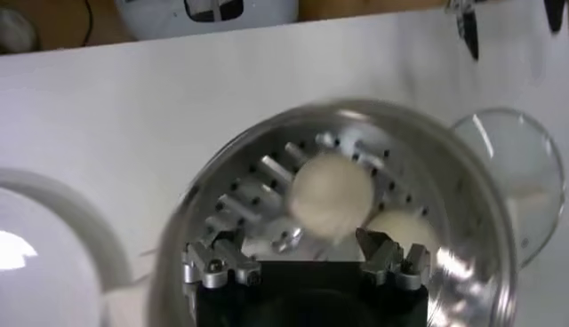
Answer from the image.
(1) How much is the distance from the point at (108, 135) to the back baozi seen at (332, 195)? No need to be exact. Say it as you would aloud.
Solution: thirty-one centimetres
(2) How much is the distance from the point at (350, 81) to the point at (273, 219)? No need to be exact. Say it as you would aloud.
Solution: twenty-seven centimetres
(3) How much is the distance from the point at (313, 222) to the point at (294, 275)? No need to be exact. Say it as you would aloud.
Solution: eleven centimetres
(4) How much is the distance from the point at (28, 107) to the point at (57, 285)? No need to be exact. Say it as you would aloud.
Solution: twenty-three centimetres
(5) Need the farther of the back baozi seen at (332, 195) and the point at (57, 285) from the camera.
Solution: the point at (57, 285)
